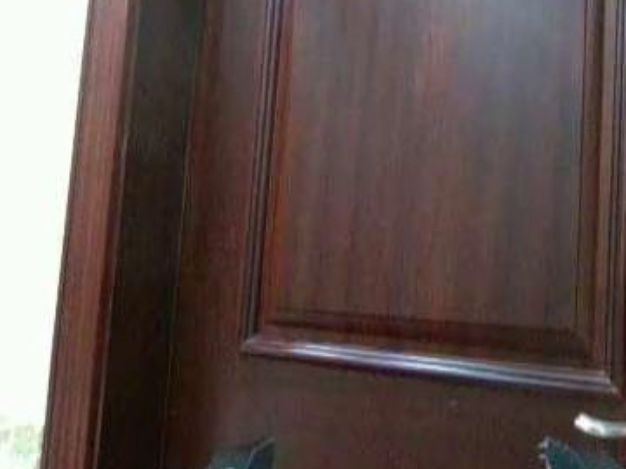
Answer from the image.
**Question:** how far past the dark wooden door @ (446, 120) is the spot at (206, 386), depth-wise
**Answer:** 12.8 cm

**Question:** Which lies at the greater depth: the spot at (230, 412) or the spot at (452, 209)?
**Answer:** the spot at (230, 412)

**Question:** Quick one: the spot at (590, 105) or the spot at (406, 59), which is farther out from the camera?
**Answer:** the spot at (406, 59)

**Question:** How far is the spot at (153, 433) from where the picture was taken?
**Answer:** 75.0 cm

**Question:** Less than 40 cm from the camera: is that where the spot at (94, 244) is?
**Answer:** no

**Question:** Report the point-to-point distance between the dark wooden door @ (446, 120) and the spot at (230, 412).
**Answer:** 37.0 cm

